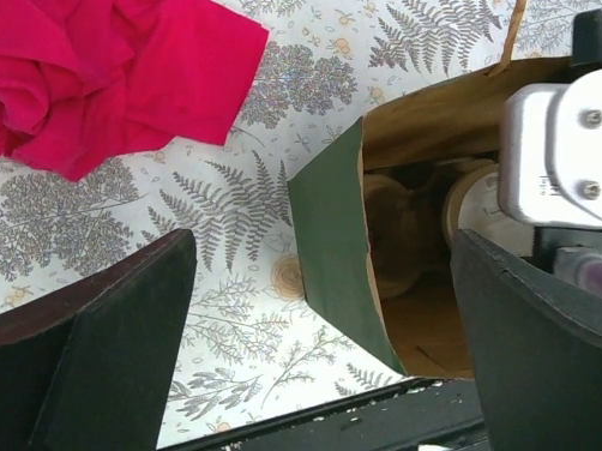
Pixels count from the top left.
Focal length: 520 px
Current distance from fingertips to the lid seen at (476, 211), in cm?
About 26.5 cm.
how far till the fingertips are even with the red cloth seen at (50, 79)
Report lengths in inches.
About 8.3 in.
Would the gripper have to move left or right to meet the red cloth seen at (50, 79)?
Left.
